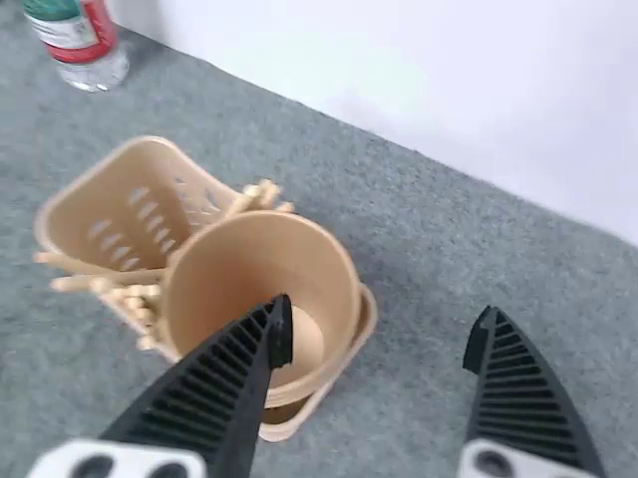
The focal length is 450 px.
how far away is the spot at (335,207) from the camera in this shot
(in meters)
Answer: Approx. 0.401 meters
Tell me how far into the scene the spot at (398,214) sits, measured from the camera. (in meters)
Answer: Approx. 0.404 meters
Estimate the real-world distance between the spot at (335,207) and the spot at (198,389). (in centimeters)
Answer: Approx. 31.5 centimeters
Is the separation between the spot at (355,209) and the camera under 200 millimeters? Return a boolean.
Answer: False
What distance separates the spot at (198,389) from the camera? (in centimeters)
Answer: Approx. 9.3 centimeters
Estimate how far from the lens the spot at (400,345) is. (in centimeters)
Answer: Approx. 34.9 centimeters
